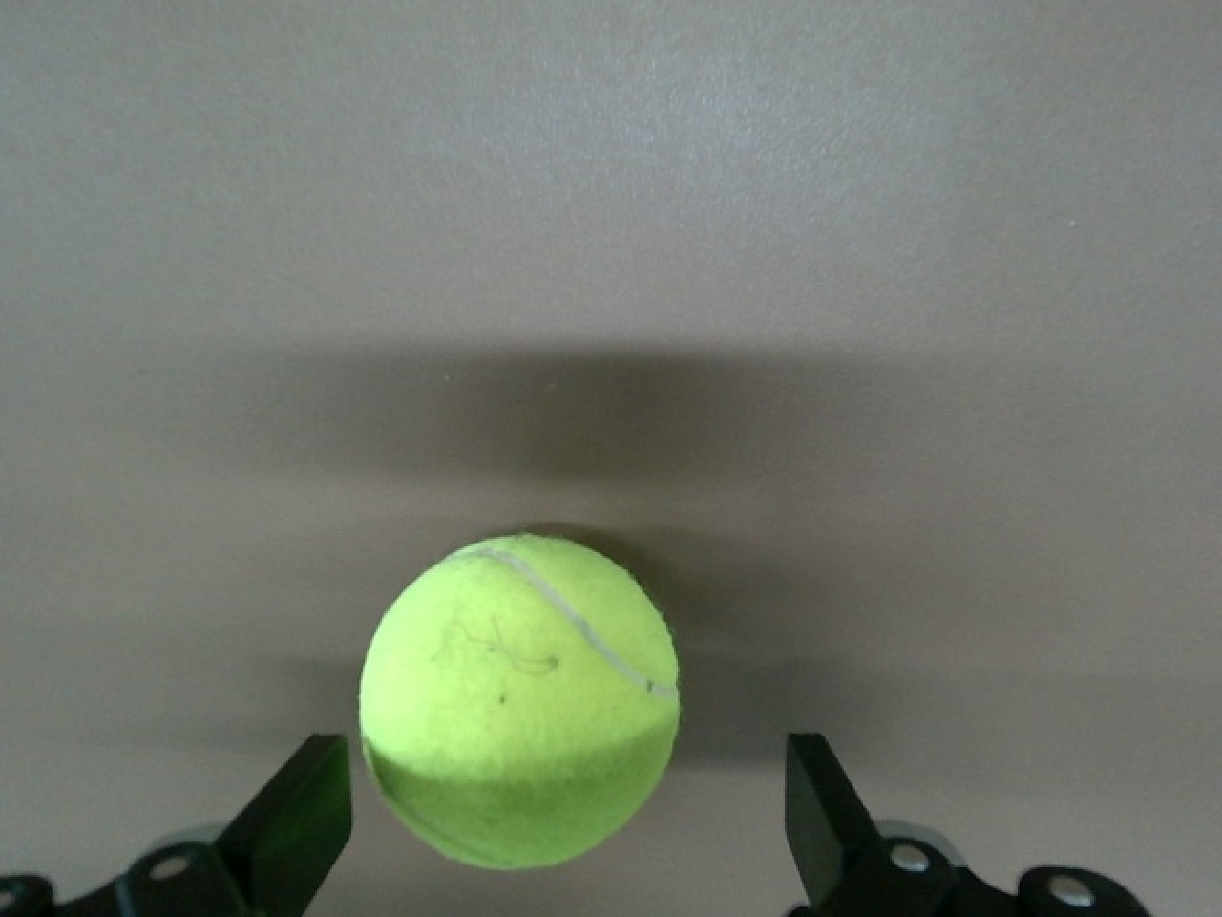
- would the tennis ball @ column 520, row 696 be more than 11 cm across
Options: Yes | No
- No
- From this vantage point, how far off is the tennis ball @ column 520, row 696?
Options: 20.9 cm | 12.9 cm | 8.0 cm | 33.6 cm
- 12.9 cm
